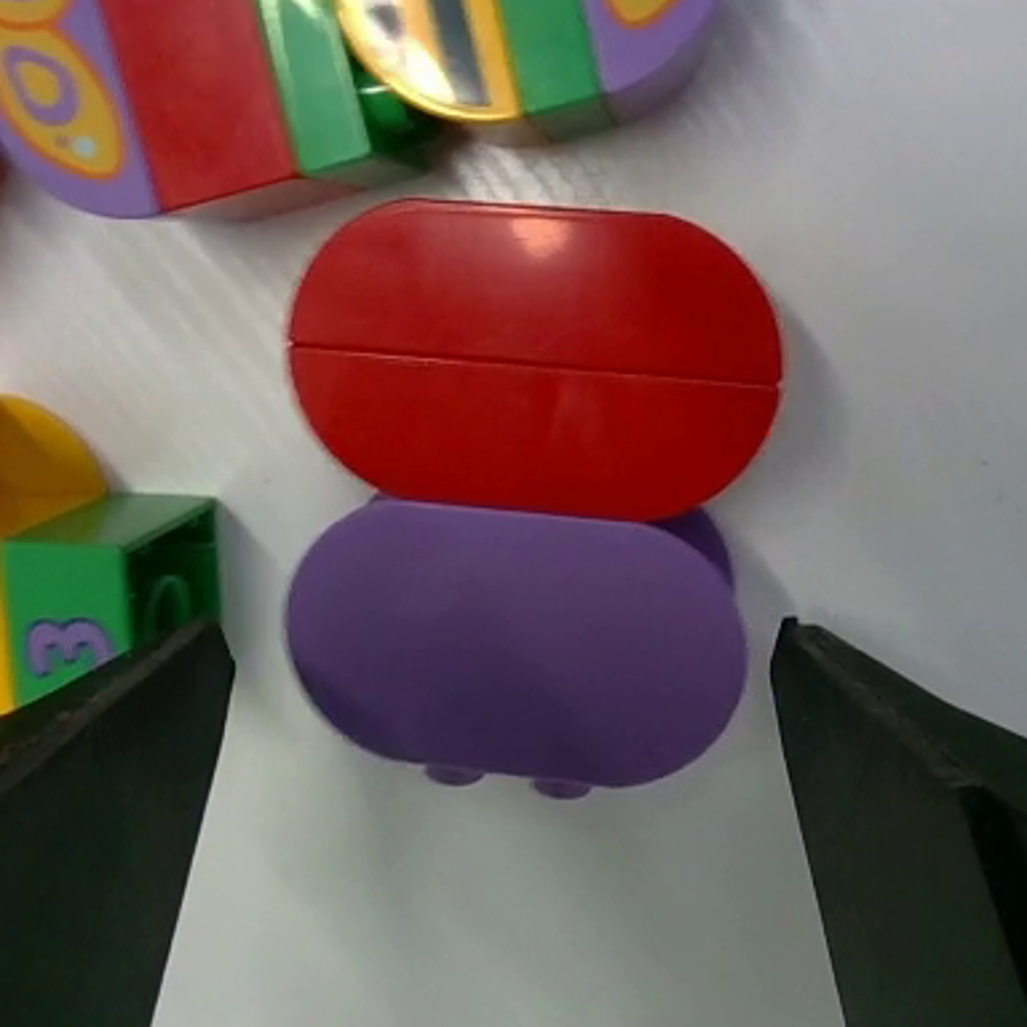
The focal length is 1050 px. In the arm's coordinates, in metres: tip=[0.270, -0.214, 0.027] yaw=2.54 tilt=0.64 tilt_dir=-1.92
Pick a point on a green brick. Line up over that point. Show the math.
Green brick: pixel (97, 581)
Going straight down, the gripper lands at: (497, 653)
Offset right in the picture ≈ -0.055 m
Offset up in the picture ≈ 0.012 m
Picture right, in the arm's axes = (cos(yaw), sin(yaw)) = (cos(2.54), sin(2.54)) = (-0.824, 0.566)
Picture up, in the arm's axes = (-sin(yaw), cos(yaw)) = (-0.566, -0.824)
Move = offset right × picture right + offset up × picture up = -0.055 × (-0.824, 0.566) + 0.012 × (-0.566, -0.824) = (0.039, -0.041) m
New position = tip + move = (0.270, -0.214) + (0.039, -0.041) = (0.309, -0.255) m
Distance to move = √(0.039² + (-0.041)²) = 0.057 m
Already lined up (within 0.02 m)? 0.057 ≥ 0.02, so no
